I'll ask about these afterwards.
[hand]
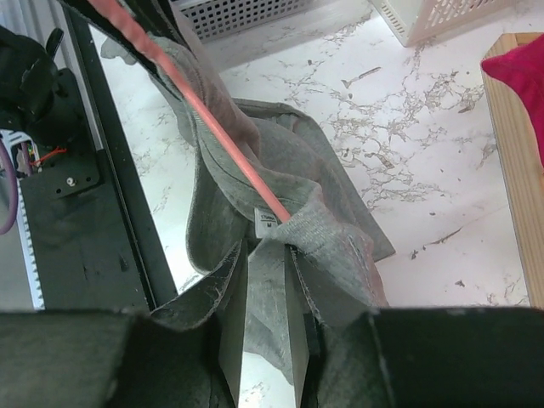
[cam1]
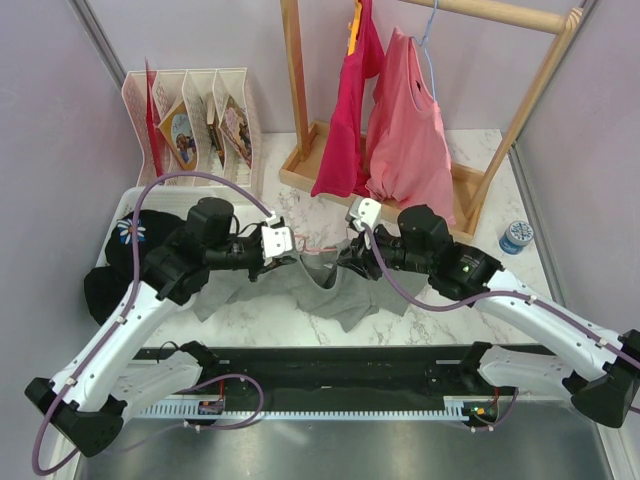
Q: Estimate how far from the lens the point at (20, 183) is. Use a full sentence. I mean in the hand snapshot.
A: The estimated depth of the point at (20, 183) from the camera is 43.2cm.
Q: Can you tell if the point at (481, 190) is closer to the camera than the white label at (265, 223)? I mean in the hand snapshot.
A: no
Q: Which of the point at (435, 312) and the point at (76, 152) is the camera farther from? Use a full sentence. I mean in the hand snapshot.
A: Between the point at (76, 152) and the point at (435, 312), the one that lies farther from the camera is the point at (76, 152).
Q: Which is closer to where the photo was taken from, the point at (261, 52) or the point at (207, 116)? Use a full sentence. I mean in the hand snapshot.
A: Out of the point at (261, 52) and the point at (207, 116), closest to the camera is the point at (207, 116).
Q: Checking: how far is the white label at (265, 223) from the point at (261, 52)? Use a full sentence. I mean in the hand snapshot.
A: Taking depth into account, the white label at (265, 223) and the point at (261, 52) are 37.9cm apart.
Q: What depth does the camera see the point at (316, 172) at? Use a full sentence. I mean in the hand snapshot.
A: The camera depth at the point at (316, 172) is 39.4cm.
